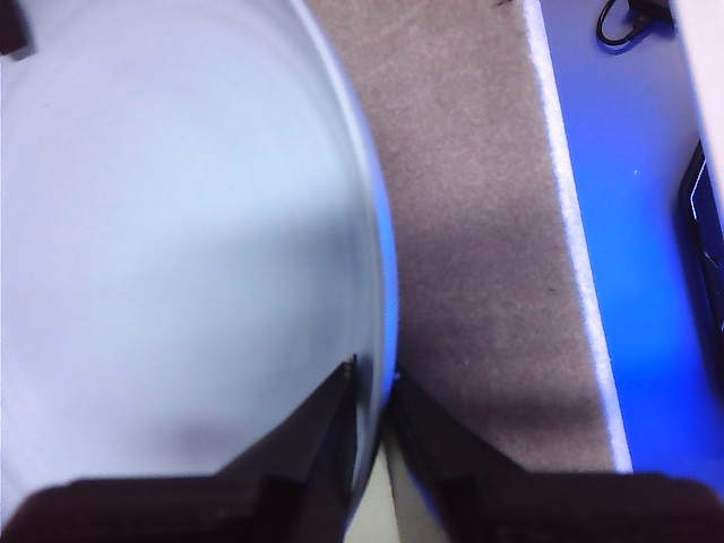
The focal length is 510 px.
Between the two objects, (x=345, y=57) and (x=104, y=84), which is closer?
(x=104, y=84)

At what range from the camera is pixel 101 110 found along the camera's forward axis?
0.187m

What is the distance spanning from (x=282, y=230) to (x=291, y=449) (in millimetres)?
93

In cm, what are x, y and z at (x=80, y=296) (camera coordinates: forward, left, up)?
(19.2, 10.8, -0.9)

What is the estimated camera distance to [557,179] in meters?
0.211

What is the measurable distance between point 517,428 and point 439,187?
0.365ft

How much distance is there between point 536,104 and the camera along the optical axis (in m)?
0.217

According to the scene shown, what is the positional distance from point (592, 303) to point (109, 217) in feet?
0.609

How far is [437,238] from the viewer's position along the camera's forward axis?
23.8 centimetres

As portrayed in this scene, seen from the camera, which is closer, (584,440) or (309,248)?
(309,248)

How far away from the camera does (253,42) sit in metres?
0.168

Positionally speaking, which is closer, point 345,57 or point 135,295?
point 135,295

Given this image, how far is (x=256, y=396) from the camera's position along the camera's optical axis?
0.168m

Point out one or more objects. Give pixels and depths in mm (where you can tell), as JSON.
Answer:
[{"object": "black cable", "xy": [615, 42]}, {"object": "plate", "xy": [171, 249], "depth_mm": 181}]

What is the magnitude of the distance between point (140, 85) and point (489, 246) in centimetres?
15.0

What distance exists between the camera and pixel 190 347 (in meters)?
0.177

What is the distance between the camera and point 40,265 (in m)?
0.197

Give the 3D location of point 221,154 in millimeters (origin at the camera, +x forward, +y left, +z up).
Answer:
(174, 50, 40)
